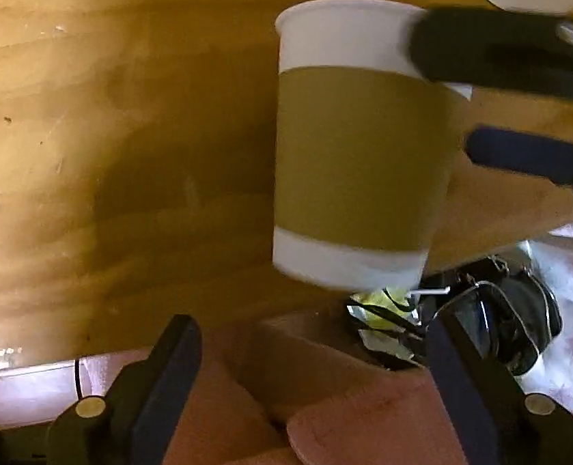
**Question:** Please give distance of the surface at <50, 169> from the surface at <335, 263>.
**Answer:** Measured point to point, the surface at <50, 169> and the surface at <335, 263> are 9.8 cm apart.

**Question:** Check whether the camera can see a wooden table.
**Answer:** yes

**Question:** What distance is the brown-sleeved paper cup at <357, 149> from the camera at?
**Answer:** Measured from the camera, the brown-sleeved paper cup at <357, 149> is 10.5 cm away.

